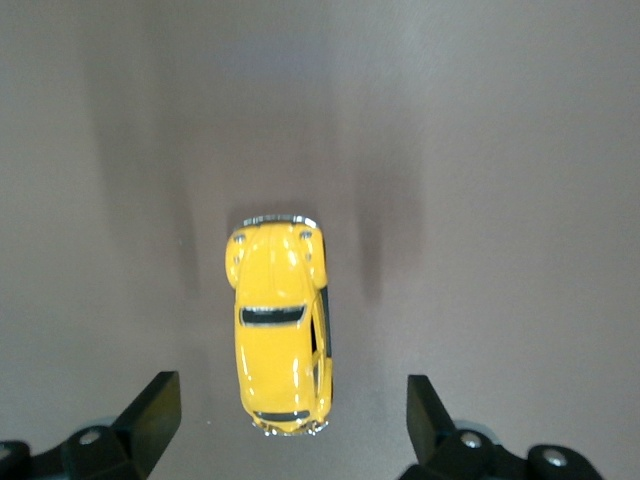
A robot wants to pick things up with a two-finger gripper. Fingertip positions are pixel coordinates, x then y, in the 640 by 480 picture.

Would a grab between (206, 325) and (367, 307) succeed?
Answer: Yes

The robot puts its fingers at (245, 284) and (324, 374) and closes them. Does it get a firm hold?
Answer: No

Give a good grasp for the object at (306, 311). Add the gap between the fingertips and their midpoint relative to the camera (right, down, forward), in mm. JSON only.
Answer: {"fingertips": [[226, 332], [347, 327]], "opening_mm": 61, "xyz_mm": [-18, 44, 193]}

